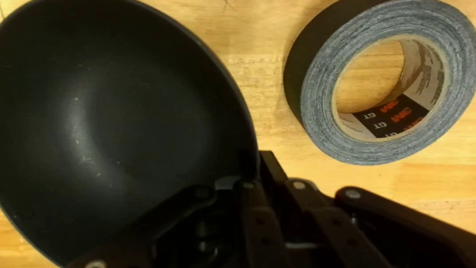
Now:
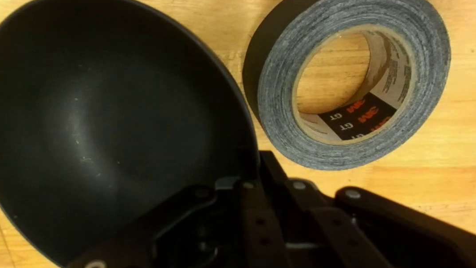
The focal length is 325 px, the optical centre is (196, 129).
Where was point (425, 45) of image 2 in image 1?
[458, 52]
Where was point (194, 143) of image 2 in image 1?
moved
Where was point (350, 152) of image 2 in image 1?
[383, 149]
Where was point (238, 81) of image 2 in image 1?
[279, 82]
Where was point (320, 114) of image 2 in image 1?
[354, 113]
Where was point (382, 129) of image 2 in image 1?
[414, 128]
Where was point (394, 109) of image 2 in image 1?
[426, 110]
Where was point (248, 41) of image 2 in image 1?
[290, 46]
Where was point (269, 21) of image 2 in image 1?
[311, 29]
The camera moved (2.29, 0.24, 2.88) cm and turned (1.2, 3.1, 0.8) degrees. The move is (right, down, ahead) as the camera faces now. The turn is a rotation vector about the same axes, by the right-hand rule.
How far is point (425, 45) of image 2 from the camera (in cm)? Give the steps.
In image 1: (458, 52)
Lens distortion: small
With the camera's turn undone = (458, 52) rotated by (-1.2, -3.1, -0.8) degrees = (428, 59)
Parallax in y = 59 - 45 = 14 px
Pixels from centre = 59 - 129 = -70 px
Depth = (focal length * move down - pixels from centre * move ahead) / parallax = (325 * 0.24 - (-70) * 2.88) / 14 = (78 - (-201.6)) / 14 = 279.6 / 14 = 20.0 cm
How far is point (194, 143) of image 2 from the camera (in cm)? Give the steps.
In image 1: it moved, so can't triangulate
Depth by eye ~ 18.8 cm
